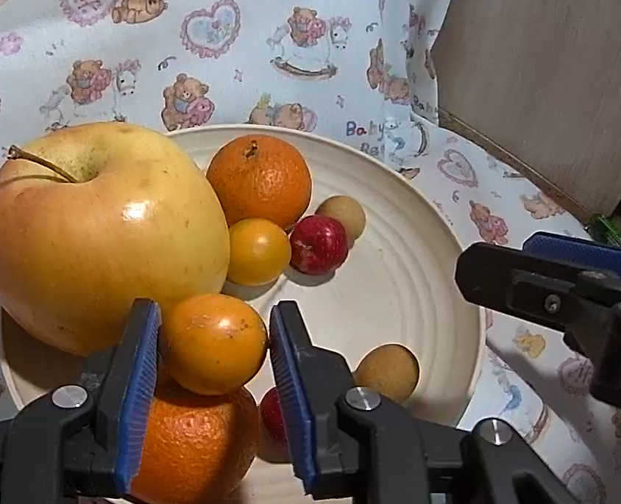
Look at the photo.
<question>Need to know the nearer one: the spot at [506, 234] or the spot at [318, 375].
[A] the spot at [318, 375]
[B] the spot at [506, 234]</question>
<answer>A</answer>
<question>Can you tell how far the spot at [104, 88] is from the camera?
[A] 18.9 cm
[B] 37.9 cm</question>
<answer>A</answer>
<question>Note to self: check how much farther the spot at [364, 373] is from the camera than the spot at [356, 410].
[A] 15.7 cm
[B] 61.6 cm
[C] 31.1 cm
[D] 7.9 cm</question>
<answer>D</answer>
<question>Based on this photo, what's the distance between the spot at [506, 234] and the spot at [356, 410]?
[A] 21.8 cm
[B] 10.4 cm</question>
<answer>A</answer>
